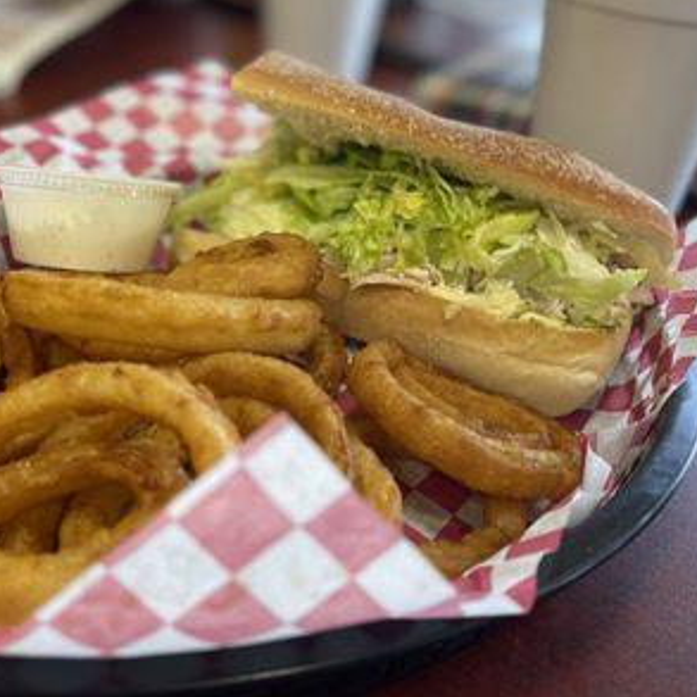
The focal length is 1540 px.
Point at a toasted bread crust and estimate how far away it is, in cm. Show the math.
Pixel: (455, 148)
Edges: (241, 72), (674, 229)
Apparent span = √((674 − 241)² + (229 − 72)²) = 461 px
Physical span ≈ 15.2 cm
Distance from the camera = focal length × physical span ÷ apparent span = 1540 × 15.2 ÷ 461 = 50.8 cm
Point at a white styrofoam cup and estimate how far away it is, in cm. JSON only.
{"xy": [643, 46], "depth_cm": 55.8}
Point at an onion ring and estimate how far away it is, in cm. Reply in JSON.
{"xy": [36, 422], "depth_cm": 41.2}
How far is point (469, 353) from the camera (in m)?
0.509
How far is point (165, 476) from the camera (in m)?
0.396
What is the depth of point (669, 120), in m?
0.573
